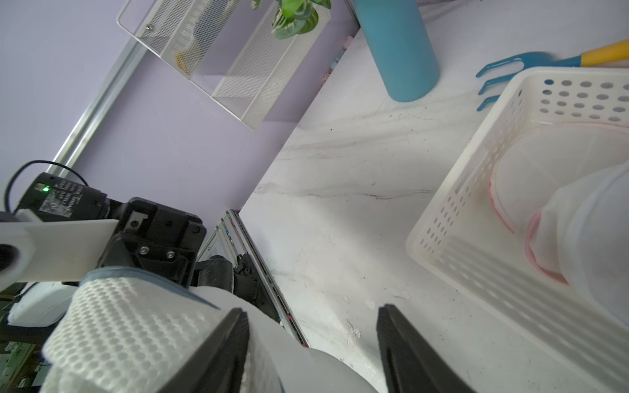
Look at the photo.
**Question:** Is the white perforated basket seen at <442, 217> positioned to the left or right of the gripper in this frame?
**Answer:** Right

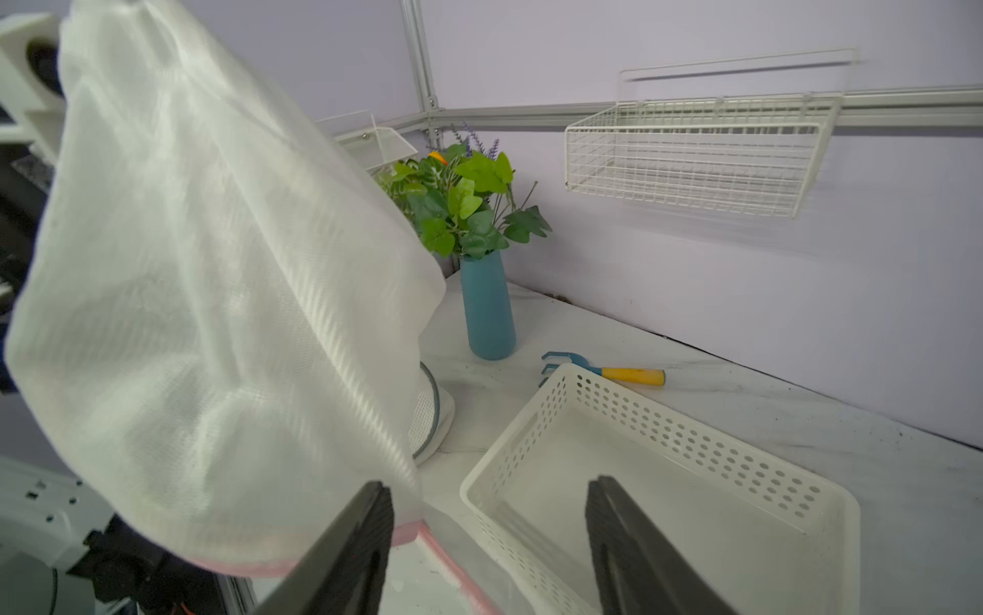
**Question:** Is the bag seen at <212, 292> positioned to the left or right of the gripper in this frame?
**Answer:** Left

